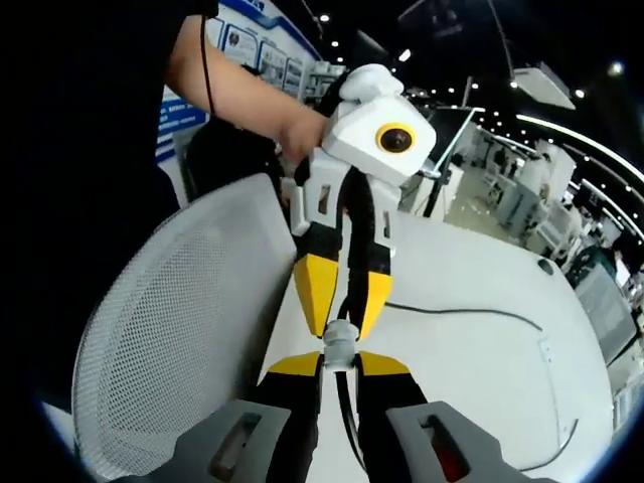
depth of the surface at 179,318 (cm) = 17.5
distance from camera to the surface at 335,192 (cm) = 13.9
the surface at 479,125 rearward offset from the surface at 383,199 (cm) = 375.1
